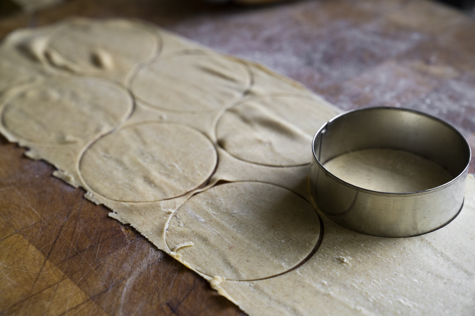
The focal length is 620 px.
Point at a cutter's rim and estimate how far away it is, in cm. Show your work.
Pixel: (393, 193)
Edges: (311, 147), (471, 159)
Apparent span = √((471 − 311)² + (159 − 147)²) = 160 px
Actual span ≈ 9.7 cm
Distance from the camera = focal length × actual span / apparent span = 620 × 9.7 / 160 = 37.6 cm
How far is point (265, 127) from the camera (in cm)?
49.1
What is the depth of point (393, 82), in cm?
53.4
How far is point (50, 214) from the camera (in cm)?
41.8
